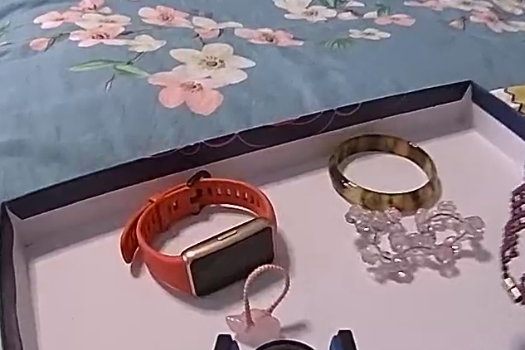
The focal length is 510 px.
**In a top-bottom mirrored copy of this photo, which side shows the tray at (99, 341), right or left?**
left

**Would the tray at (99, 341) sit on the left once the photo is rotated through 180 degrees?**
no

